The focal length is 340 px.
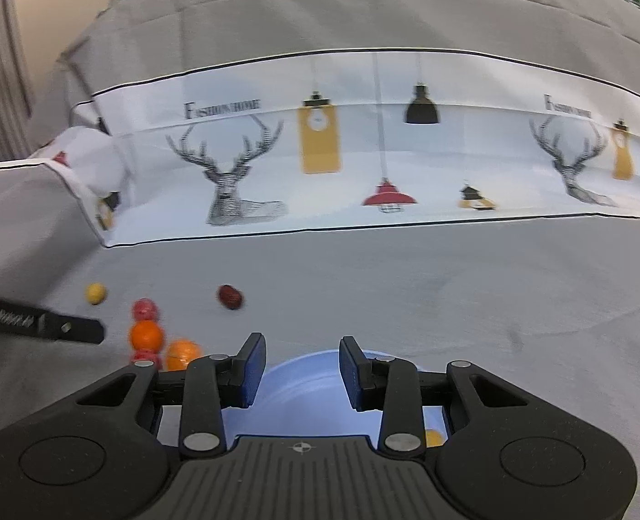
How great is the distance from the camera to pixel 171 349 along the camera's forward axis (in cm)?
28.4

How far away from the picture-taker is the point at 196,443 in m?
0.055

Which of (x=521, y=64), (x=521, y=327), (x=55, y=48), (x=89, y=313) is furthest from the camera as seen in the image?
(x=55, y=48)

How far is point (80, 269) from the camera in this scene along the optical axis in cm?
41.4

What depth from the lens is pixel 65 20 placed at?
504 mm

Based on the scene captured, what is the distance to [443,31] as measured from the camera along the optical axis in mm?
421

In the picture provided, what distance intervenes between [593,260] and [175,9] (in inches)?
29.50

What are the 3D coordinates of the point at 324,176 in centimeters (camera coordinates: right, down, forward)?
(0.8, -12.9, 52.1)

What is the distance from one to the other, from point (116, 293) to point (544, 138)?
70.9cm

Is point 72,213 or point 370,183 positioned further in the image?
point 370,183

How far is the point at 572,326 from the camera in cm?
28.7

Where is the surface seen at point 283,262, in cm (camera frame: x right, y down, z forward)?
(-4.4, 0.3, 41.2)

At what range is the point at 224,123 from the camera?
0.509 metres

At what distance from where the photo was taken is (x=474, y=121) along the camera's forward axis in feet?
1.568

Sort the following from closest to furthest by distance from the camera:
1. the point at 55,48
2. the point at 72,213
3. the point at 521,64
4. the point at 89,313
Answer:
the point at 89,313 → the point at 72,213 → the point at 521,64 → the point at 55,48

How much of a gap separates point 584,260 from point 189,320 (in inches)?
19.93

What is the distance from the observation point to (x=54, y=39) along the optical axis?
52.3 cm

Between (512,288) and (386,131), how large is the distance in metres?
0.305

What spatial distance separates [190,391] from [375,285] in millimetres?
309

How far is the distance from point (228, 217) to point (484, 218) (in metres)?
0.376

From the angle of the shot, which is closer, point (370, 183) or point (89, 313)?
point (89, 313)

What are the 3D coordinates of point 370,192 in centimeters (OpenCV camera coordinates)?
(7.7, -10.2, 50.8)
